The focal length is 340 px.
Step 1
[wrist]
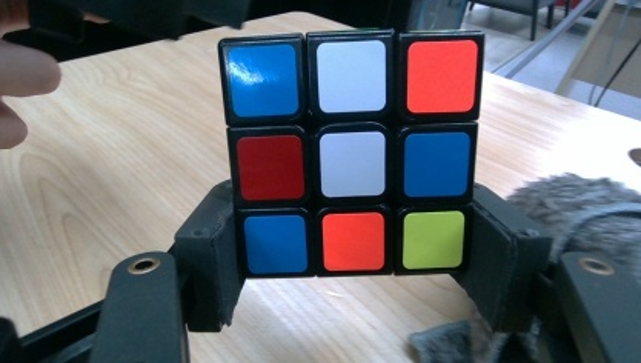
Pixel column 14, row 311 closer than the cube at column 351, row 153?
No

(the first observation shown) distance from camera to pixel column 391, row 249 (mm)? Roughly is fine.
About 84 millimetres

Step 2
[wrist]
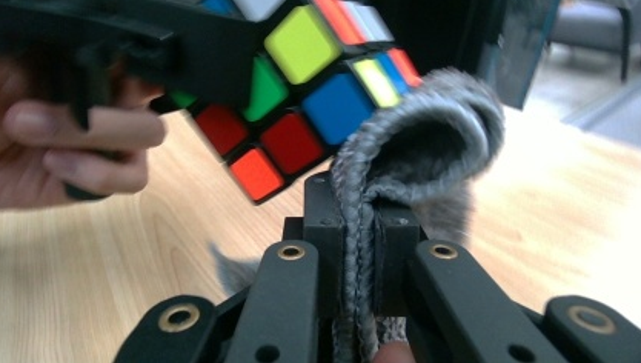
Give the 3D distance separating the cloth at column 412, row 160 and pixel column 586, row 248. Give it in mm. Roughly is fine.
About 250 millimetres

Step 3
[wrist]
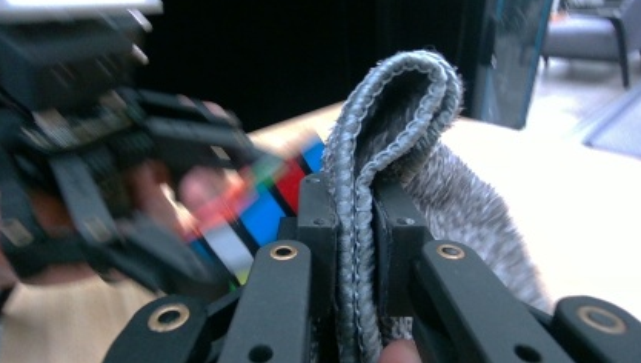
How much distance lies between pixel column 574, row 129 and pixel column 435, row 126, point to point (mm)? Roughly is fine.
About 2253 millimetres

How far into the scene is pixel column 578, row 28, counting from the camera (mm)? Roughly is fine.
About 2425 millimetres

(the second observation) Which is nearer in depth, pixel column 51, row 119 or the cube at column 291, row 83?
The cube at column 291, row 83

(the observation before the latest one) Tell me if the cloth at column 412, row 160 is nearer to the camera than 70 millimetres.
No

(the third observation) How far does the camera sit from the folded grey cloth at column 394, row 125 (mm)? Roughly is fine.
About 94 millimetres

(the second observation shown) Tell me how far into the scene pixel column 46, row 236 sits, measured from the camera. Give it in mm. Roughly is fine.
About 269 millimetres

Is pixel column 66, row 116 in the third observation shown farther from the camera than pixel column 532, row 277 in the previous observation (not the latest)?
No

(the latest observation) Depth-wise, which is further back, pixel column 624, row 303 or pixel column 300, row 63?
Pixel column 300, row 63

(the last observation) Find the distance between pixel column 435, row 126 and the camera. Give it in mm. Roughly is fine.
About 91 millimetres

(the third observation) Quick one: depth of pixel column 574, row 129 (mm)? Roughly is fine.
About 1851 millimetres

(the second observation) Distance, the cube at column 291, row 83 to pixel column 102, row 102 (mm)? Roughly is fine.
About 117 millimetres

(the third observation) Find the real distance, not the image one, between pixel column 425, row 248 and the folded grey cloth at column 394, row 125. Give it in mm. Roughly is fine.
About 37 millimetres

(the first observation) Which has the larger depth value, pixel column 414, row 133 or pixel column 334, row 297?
Pixel column 334, row 297

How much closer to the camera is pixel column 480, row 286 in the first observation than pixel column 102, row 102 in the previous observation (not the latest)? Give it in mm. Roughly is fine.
77 millimetres

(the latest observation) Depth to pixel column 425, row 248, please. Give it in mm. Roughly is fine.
About 72 millimetres

